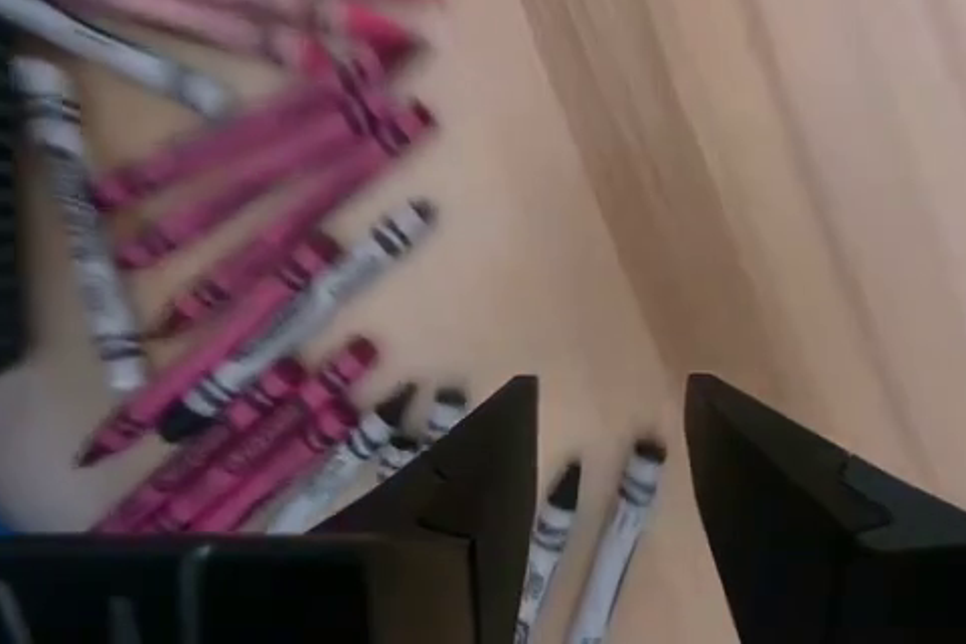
**How far should the hand move laterally to line up with the white-grey crayon seen at (31, 13) in cm?**
Maybe 13.8 cm left.

**camera view, up or down, to get the fingers pointed at the white-grey crayon seen at (31, 13)**
That's a move up.

**Is the gripper going to be short of the white-grey crayon seen at (31, 13) even after moving 4 cm in the direction it points? Return a boolean.**
True

